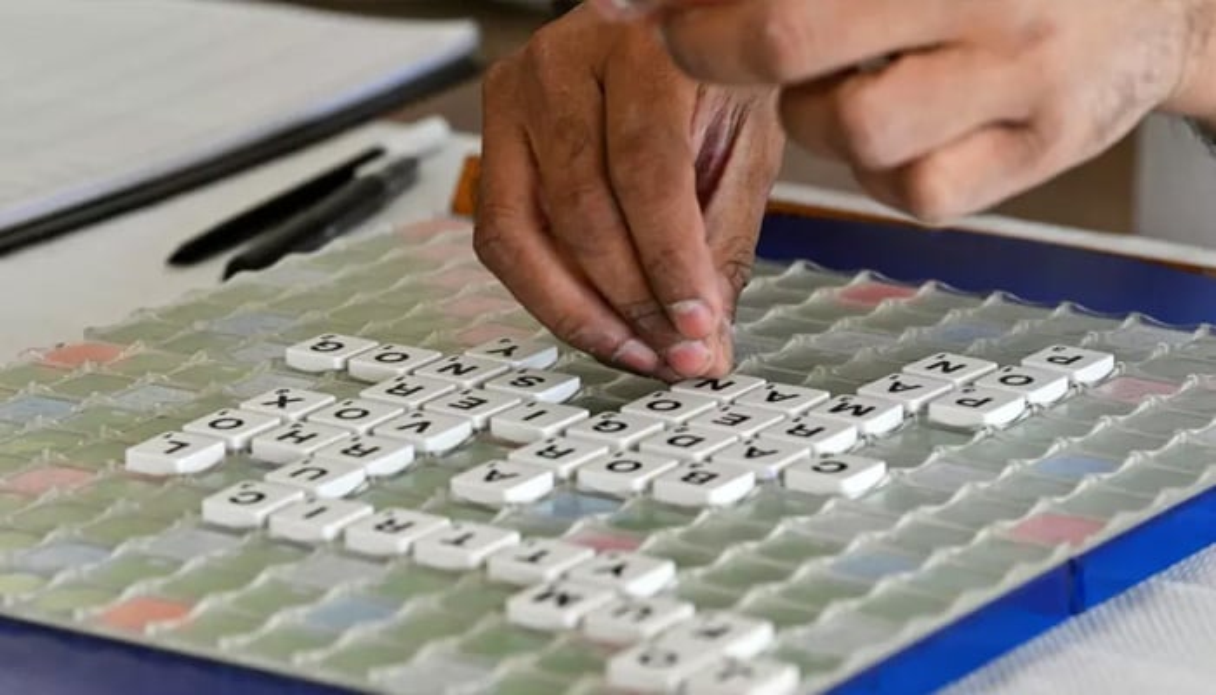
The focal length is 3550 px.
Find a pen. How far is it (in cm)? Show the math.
Position in the image: (270, 211)
Opposite edges: (171, 264), (383, 150)
Apparent size = sqrt((383 - 171)^2 + (264 - 150)^2) = 241 px
Actual size: about 9.5 cm
Depth = focal length * actual size / apparent size = 3550 * 9.5 / 241 = 139.9 cm
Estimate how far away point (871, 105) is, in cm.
96.8
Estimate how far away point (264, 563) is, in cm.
100.0
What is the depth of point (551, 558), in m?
0.978
